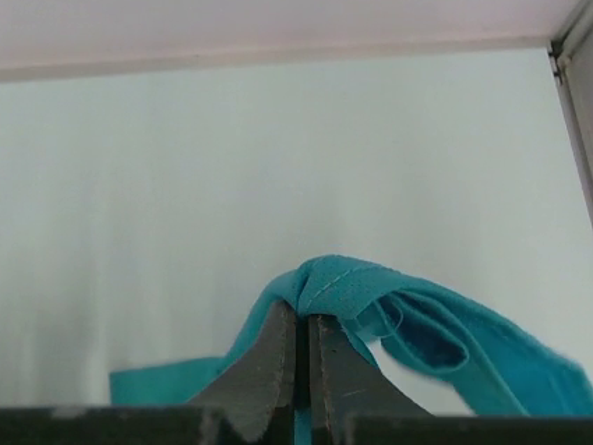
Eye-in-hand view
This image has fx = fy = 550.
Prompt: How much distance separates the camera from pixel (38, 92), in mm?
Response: ~657mm

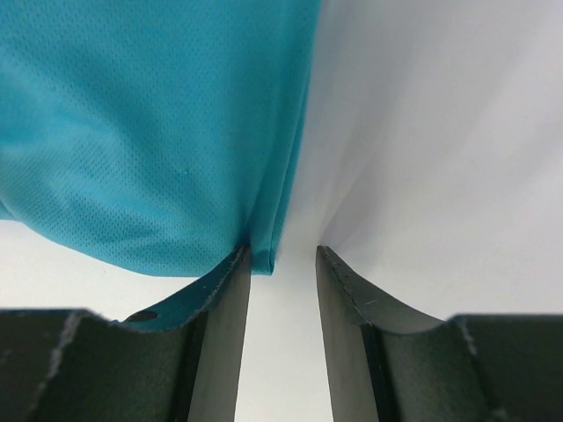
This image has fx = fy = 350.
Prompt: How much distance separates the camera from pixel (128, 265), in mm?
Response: ~161mm

